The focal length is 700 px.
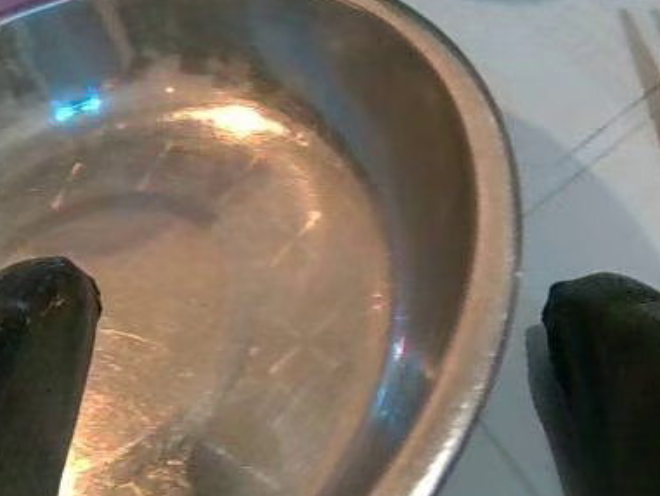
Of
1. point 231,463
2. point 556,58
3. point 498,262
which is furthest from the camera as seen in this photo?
point 556,58

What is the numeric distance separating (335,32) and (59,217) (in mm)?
78

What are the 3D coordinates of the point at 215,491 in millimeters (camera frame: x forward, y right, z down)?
(107, -18, 38)

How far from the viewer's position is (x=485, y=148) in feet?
0.323

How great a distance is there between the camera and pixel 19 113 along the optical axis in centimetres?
17.2

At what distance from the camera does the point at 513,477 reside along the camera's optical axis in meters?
0.096

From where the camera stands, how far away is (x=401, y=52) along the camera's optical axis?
12.0cm

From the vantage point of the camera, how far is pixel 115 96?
0.170 m

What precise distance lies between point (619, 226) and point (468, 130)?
3.8 centimetres

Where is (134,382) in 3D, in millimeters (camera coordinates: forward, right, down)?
(123, -35, 24)

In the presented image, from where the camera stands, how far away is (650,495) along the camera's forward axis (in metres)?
0.078

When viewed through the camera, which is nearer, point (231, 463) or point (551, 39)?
point (231, 463)

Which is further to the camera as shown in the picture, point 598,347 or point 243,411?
point 243,411

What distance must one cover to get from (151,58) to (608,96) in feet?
0.328

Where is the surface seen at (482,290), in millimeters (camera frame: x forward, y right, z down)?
(84, 18, 5)

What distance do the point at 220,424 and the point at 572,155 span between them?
0.265 feet

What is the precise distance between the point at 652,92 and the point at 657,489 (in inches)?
3.53

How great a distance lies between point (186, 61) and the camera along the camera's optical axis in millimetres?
161

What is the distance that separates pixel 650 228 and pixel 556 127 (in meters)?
0.031

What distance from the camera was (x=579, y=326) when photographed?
0.096 metres

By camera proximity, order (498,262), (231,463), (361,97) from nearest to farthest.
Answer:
1. (498,262)
2. (231,463)
3. (361,97)

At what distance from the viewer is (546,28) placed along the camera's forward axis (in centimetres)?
16.4
